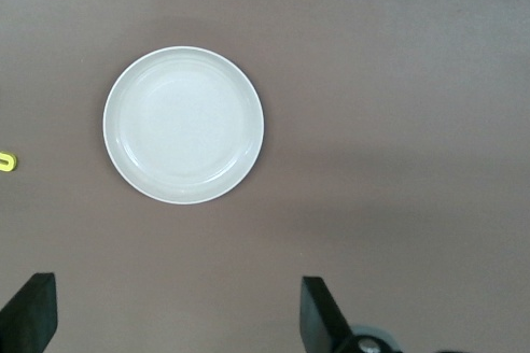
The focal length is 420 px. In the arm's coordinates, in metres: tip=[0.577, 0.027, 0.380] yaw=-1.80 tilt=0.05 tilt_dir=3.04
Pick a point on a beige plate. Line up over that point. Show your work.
Beige plate: pixel (184, 123)
Spot straight below the gripper: (196, 132)
Offset right in the picture ≈ -0.015 m
Offset up in the picture ≈ 0.012 m
Picture right, in the arm's axes = (cos(yaw), sin(yaw)) = (cos(-1.80), sin(-1.80)) = (-0.227, -0.974)
Picture up, in the arm's axes = (-sin(yaw), cos(yaw)) = (0.974, -0.227)
Move = offset right · picture right + offset up · picture up = -0.015 · (-0.227, -0.974) + 0.012 · (0.974, -0.227) = (0.015, 0.012) m
New position = tip + move = (0.577, 0.027) + (0.015, 0.012) = (0.592, 0.039) m
Distance to move = √(0.015² + 0.012²) = 0.019 m
Lined up before moving (within 0.02 m)? 0.019 < 0.02, so yes
